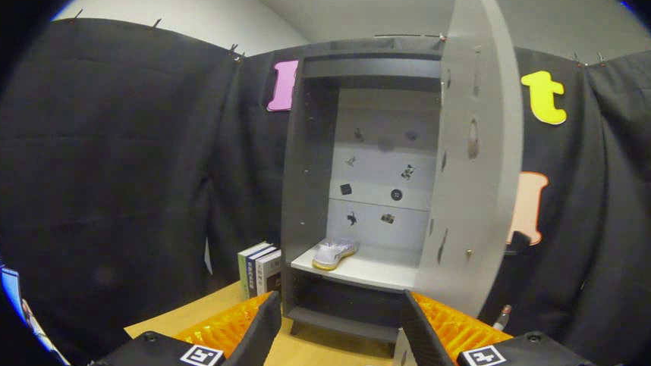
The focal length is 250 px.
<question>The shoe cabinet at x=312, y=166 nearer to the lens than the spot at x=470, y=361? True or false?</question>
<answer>false</answer>
